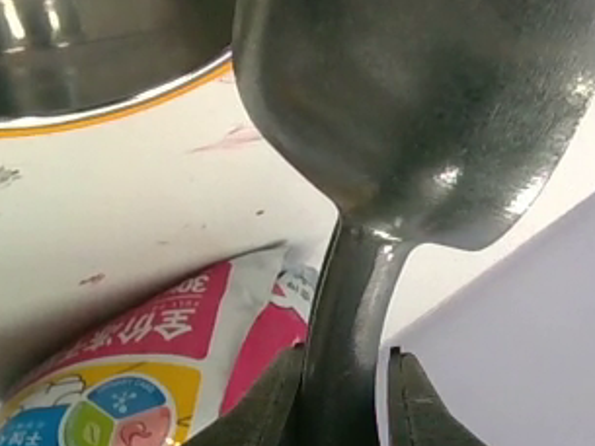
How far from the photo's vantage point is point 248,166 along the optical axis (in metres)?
0.401

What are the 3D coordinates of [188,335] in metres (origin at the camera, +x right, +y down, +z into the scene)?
(-0.065, 0.069, 0.468)

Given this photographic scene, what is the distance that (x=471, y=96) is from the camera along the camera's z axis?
0.095 meters

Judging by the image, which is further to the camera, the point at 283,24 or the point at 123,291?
the point at 123,291

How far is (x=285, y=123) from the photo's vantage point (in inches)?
4.16

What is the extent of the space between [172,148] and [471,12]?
0.278 meters

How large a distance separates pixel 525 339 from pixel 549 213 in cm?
18.6

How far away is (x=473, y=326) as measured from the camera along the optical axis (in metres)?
0.896

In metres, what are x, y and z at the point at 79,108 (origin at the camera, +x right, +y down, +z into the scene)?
(-0.061, -0.032, 0.227)

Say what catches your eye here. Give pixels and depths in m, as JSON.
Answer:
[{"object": "silver metal scoop", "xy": [437, 28], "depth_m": 0.093}]

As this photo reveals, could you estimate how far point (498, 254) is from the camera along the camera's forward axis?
30.39 inches

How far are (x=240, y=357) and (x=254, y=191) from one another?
4.04 inches

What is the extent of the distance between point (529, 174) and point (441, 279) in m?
0.697

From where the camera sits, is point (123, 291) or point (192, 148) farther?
point (123, 291)

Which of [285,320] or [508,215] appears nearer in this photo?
[508,215]

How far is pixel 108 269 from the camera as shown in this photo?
0.457 metres

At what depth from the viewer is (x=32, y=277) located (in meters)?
0.431

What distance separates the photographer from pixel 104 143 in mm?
334
